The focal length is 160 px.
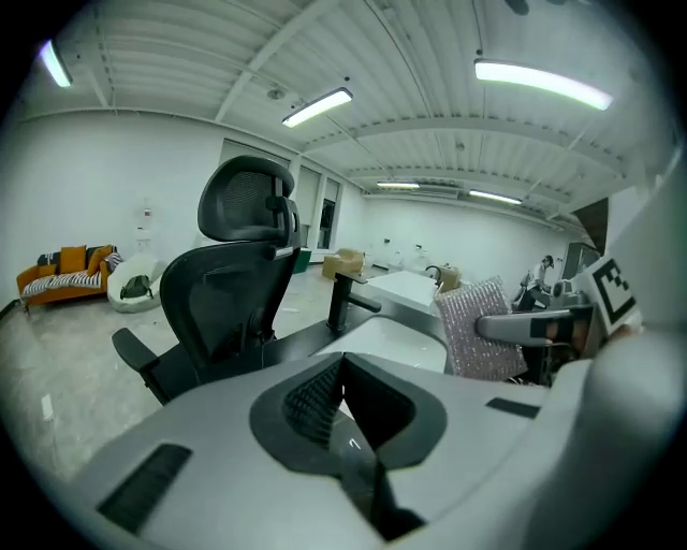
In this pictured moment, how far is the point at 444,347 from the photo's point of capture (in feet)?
1.569

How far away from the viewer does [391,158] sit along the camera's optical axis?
10.163 feet

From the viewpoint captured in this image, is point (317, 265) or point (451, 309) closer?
point (451, 309)

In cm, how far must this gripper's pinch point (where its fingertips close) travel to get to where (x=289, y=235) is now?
31.8

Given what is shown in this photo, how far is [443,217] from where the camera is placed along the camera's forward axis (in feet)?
13.086

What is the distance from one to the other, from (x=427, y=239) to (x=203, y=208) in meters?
4.957

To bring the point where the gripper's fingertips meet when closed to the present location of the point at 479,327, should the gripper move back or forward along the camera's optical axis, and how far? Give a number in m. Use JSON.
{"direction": "forward", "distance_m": 0.035}

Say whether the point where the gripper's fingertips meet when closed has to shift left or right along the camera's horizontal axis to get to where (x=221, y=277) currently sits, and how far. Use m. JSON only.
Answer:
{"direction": "left", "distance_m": 0.239}

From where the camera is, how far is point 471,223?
11.802ft

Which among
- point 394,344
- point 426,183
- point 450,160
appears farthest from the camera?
point 426,183

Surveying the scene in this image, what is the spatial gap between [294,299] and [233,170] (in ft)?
7.172

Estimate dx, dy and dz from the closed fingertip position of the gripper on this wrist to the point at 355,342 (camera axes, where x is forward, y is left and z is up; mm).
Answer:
(365, -29, -159)

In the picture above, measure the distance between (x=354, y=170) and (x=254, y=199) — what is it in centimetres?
482.8

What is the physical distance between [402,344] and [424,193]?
4.706m

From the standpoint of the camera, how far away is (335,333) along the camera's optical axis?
1.568 feet

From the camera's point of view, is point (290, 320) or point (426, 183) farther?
point (426, 183)

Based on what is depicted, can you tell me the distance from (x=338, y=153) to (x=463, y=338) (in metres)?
4.243

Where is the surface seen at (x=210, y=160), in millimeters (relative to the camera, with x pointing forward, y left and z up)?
(1988, 2298, 1953)

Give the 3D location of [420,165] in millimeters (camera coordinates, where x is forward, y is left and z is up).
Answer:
(3111, -1753, 2459)

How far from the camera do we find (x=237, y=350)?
440mm

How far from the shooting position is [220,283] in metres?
0.269

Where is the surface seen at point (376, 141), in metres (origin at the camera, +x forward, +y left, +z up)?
(2.529, -0.614, 2.492)

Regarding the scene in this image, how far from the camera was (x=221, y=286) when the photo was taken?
0.278 m

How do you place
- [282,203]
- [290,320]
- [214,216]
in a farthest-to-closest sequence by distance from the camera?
[290,320]
[282,203]
[214,216]

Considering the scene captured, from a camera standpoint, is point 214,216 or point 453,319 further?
point 214,216

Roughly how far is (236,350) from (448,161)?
13.464ft

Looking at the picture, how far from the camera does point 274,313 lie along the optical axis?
651mm
